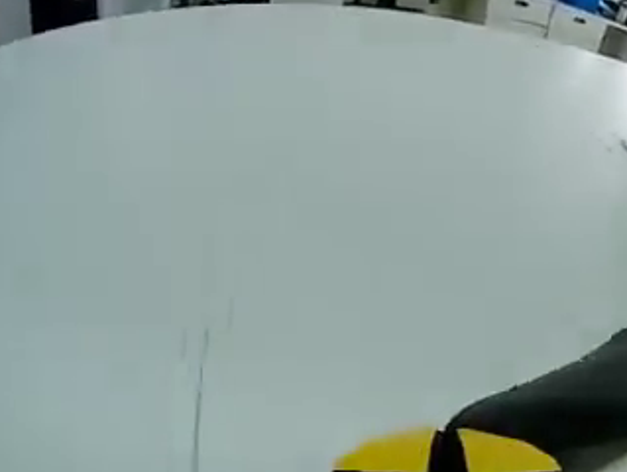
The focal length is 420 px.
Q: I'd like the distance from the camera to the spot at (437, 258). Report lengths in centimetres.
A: ~26.0cm.
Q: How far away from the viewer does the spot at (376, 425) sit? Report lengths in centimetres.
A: ~17.6cm.
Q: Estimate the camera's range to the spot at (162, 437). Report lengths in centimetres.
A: ~16.9cm.
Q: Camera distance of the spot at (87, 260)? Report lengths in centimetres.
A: ~25.3cm.
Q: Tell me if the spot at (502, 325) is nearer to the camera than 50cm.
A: Yes.
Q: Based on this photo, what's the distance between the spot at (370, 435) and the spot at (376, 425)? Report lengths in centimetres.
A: ~0.6cm.
